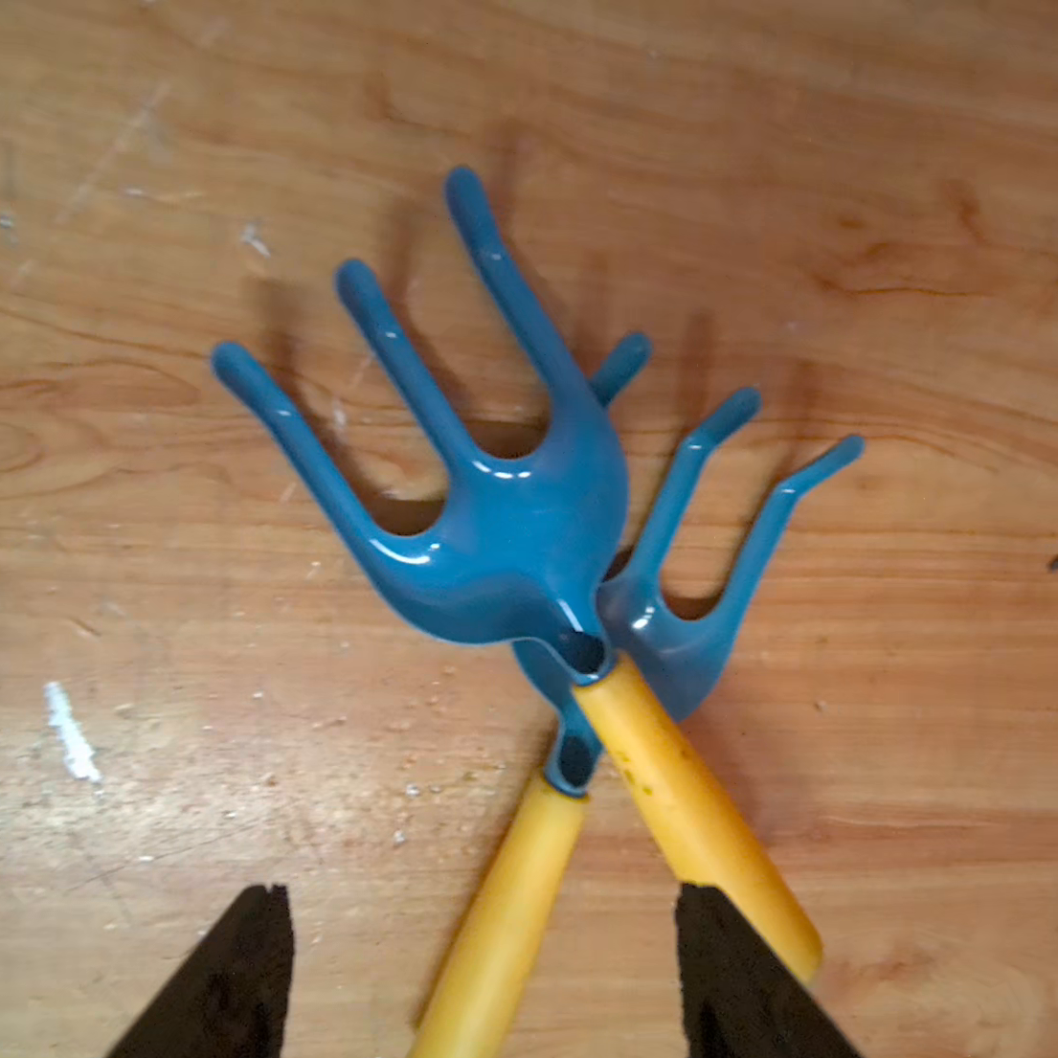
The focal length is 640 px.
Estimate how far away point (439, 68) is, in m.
0.15
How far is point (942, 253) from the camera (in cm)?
18.3
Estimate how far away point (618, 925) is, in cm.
21.5
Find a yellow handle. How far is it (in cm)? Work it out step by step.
Location: (487, 967)
Edges: (456, 937), (532, 966)
Apparent span = sqrt((532 - 456)**2 + (966 - 937)**2) = 81 px
Actual span ~ 2.4 cm
Depth = focal length * actual span / apparent span = 640 * 2.4 / 81 = 19.0 cm
